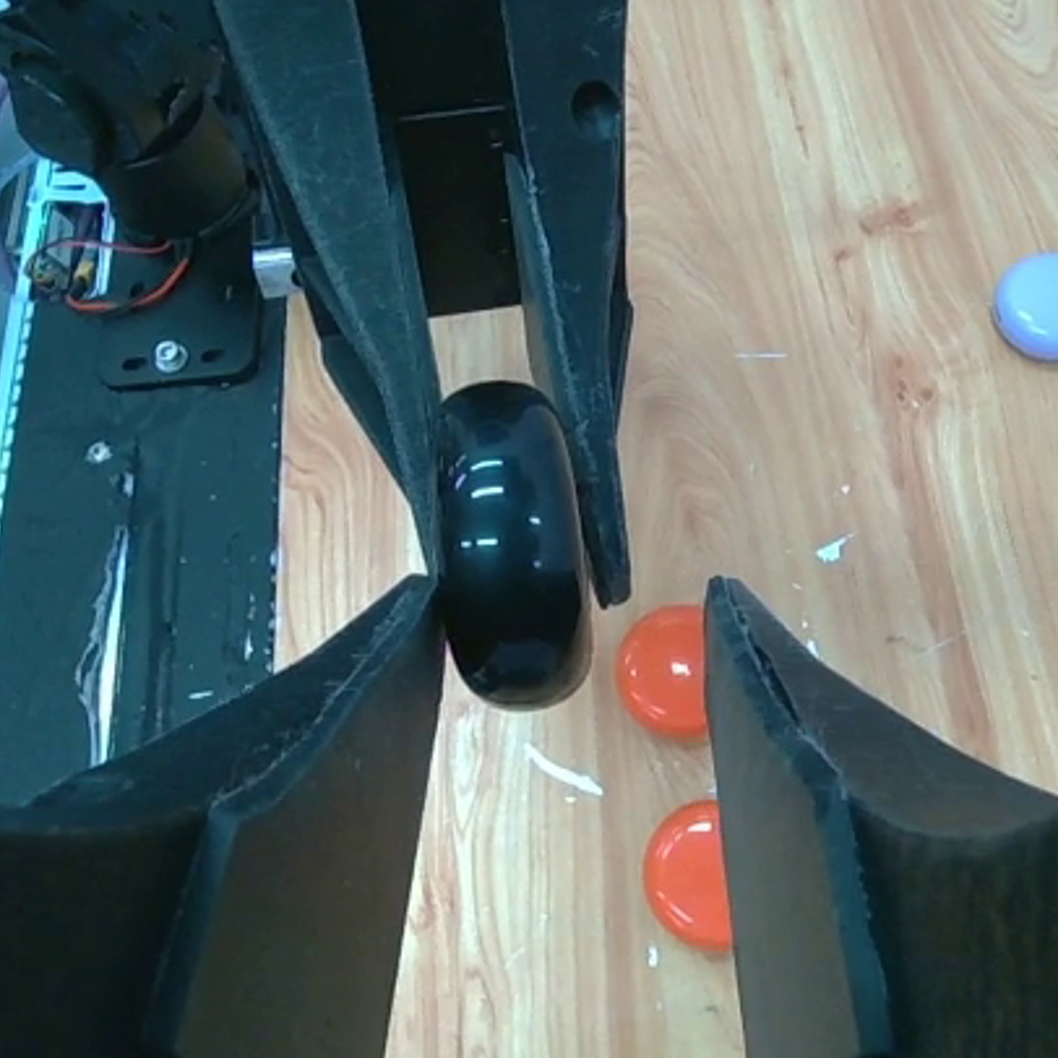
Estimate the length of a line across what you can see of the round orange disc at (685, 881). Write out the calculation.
Real size ≈ 4.3 cm
Endpoints: (677, 811), (692, 943)
Apparent size = sqrt((692 - 677)^2 + (943 - 811)^2) = 133 px
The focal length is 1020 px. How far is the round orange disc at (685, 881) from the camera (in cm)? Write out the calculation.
Depth = focal length * real size / apparent size = 1020 * 4.3 / 133 = 33.0 cm
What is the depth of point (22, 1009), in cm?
4.9
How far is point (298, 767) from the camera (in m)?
0.081
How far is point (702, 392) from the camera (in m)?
0.441
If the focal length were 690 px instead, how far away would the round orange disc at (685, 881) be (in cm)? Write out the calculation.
Depth = focal length * real size / apparent size = 690 * 4.3 / 133 = 22.3 cm
